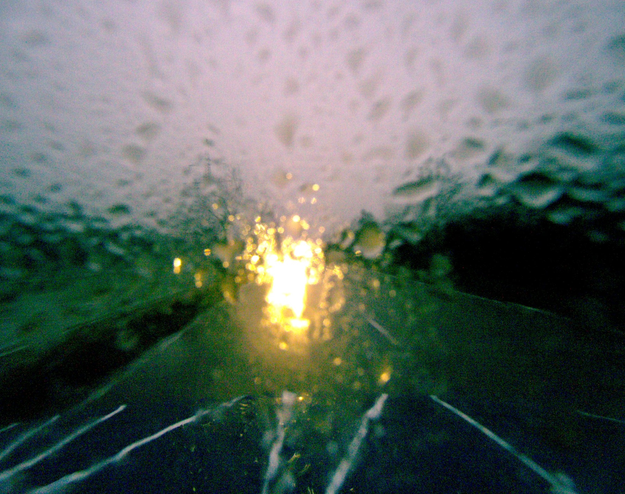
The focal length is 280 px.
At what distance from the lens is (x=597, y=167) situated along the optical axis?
1235 centimetres

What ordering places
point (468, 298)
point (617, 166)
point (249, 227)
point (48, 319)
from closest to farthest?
point (468, 298)
point (617, 166)
point (48, 319)
point (249, 227)

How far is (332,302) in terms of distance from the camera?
8821mm

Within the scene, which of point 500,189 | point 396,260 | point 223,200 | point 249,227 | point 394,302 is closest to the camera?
point 394,302

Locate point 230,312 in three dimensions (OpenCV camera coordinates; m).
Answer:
(-2.35, 1.86, 7.69)

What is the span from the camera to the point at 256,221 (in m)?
54.2

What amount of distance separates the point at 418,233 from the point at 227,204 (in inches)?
802

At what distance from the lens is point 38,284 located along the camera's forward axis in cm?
4677

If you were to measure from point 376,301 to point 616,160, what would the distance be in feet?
38.9

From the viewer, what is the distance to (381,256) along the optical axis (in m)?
35.1

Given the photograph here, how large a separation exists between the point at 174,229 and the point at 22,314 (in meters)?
13.6

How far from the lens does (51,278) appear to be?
5513 cm

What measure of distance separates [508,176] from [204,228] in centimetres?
2081

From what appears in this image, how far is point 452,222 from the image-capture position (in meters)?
19.8

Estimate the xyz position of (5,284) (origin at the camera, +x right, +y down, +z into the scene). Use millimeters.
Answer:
(-53494, 6435, 44299)

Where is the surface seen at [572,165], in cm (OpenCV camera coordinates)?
(1043, -327, 1232)

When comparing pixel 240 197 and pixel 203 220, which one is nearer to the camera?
pixel 203 220

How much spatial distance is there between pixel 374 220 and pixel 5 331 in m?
62.1

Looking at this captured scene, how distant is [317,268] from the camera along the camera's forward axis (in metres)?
25.7

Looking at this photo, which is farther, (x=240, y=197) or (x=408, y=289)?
(x=240, y=197)

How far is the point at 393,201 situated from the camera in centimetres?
3349

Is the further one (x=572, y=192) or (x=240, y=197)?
(x=240, y=197)

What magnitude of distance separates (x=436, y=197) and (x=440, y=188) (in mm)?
2301
